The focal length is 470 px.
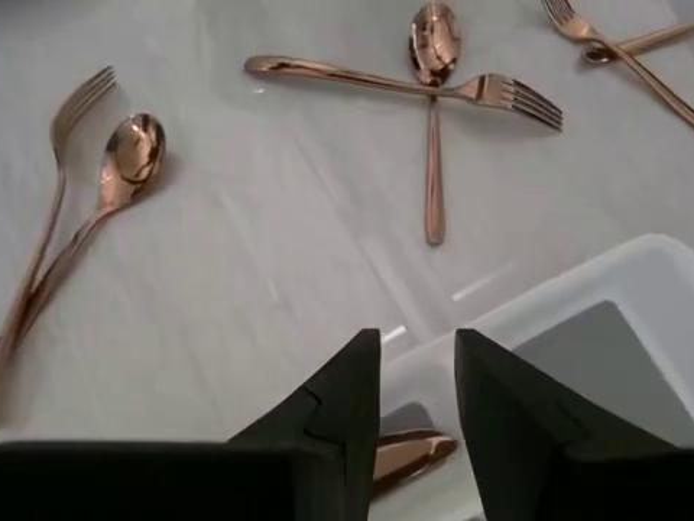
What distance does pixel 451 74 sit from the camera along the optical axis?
29.8cm

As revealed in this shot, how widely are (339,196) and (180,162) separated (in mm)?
95

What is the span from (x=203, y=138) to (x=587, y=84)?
24.7cm

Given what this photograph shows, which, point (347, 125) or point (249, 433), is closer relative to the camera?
point (249, 433)

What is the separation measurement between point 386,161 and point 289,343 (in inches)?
4.71

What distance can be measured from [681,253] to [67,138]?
14.34 inches

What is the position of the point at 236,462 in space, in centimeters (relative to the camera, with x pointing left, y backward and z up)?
(0.8, -3.4, -1.5)

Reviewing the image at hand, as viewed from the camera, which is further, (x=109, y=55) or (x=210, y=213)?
(x=109, y=55)

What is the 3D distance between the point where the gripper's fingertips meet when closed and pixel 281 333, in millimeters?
143

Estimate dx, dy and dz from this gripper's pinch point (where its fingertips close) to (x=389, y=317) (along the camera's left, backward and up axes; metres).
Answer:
(-0.006, -0.135, -0.011)

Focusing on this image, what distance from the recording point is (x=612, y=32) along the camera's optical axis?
0.310 meters

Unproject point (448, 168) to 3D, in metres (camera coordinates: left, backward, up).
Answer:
(-0.061, -0.274, 0.054)

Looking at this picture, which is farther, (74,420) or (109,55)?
(109,55)

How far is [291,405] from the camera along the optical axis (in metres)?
0.067

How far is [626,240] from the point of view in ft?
0.842

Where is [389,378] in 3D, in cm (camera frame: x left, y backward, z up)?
(-2.2, -23.2, -5.9)

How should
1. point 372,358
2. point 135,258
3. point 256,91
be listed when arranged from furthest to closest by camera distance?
point 256,91
point 135,258
point 372,358

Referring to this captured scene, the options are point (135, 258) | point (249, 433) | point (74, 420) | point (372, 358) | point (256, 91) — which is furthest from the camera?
point (256, 91)

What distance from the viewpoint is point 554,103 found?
0.290 m

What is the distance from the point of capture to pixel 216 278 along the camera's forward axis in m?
0.252

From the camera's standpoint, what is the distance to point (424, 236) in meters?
0.259

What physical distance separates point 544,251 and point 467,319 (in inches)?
2.39

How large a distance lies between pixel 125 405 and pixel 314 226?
13.0cm

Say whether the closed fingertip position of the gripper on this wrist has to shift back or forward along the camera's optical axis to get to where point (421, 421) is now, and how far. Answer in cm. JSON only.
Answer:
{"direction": "forward", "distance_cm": 11.6}

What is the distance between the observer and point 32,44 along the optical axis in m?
0.308

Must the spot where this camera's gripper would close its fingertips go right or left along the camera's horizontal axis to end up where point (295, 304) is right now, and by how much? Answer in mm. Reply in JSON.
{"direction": "left", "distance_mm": 44}

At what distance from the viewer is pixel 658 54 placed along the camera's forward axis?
303 millimetres
